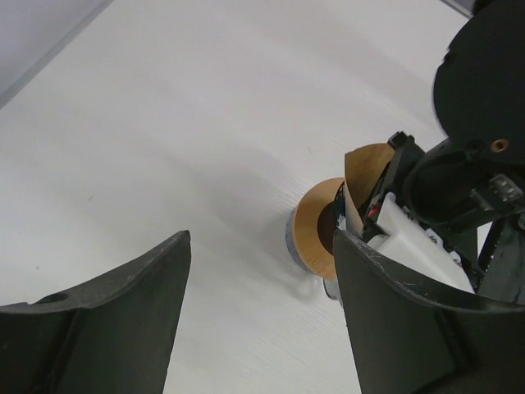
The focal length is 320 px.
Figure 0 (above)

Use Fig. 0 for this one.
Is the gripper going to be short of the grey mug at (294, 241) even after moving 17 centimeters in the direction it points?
no
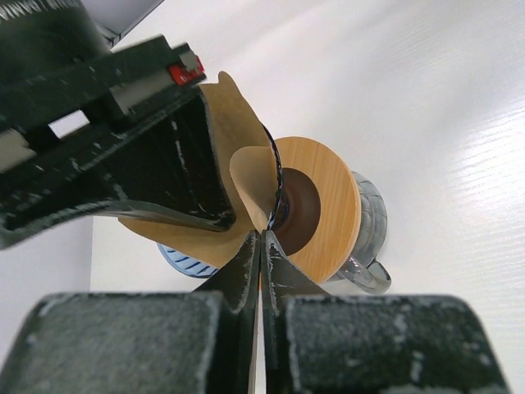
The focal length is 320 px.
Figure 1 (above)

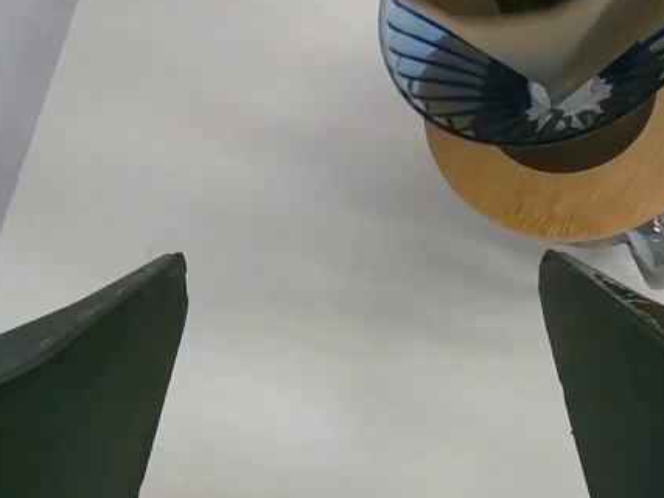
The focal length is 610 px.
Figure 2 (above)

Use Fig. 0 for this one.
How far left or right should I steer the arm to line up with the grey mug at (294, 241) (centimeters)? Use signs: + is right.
+3.5
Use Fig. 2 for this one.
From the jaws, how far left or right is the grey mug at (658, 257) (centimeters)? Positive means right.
+12.4
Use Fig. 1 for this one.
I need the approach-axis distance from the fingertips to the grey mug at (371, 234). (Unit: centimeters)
7.0
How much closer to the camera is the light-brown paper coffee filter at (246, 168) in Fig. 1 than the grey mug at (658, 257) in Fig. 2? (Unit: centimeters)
8.8
